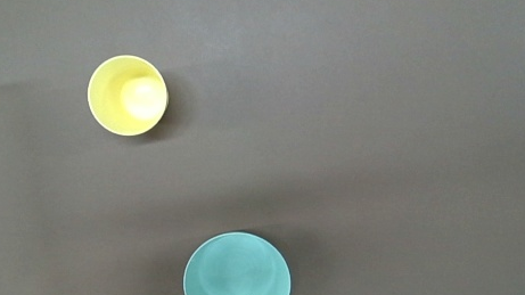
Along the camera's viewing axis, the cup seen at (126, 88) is 0.485 meters out.
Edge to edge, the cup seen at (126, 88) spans 0.085 meters.
